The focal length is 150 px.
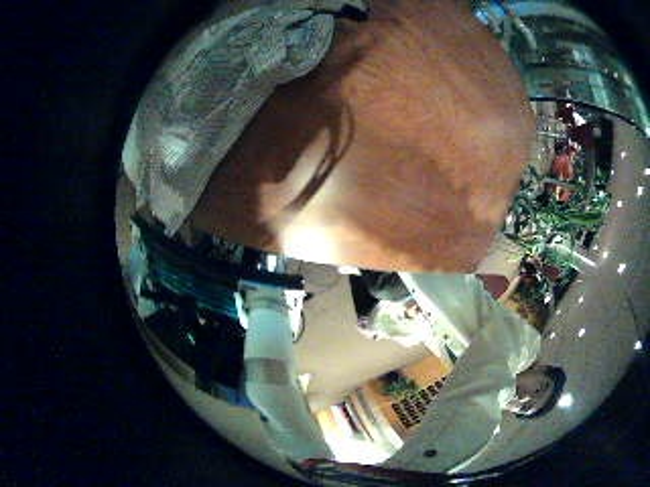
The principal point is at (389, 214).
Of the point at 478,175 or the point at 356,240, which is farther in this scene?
the point at 478,175

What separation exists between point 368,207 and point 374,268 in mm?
108

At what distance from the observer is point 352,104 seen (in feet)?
0.470

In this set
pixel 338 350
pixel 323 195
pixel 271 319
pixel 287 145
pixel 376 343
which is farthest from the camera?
pixel 376 343

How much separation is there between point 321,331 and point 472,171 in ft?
6.386

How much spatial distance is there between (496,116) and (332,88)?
32.6 cm

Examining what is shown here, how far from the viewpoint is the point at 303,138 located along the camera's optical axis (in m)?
0.136

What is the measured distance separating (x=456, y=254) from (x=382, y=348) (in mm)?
2773

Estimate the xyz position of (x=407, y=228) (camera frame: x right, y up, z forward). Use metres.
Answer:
(0.028, -0.022, 0.240)

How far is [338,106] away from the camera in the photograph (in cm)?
13.8

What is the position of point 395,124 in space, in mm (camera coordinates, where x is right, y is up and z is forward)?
(6, 112, 173)

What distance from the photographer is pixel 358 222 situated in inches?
7.85

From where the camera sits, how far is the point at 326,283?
111.7 centimetres

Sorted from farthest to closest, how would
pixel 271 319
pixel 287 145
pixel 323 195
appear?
1. pixel 271 319
2. pixel 323 195
3. pixel 287 145

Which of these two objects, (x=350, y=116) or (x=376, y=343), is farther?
(x=376, y=343)

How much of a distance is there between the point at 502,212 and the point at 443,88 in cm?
37.5

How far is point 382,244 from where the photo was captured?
23.1cm

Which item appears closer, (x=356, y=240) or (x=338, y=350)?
(x=356, y=240)

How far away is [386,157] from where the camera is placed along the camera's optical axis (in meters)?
0.185

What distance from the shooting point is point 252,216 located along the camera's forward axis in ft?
0.447

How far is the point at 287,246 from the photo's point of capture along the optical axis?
0.547 ft

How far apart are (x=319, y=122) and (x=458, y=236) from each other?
32.0 cm

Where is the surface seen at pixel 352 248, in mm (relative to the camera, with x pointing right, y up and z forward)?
(-53, -49, 210)
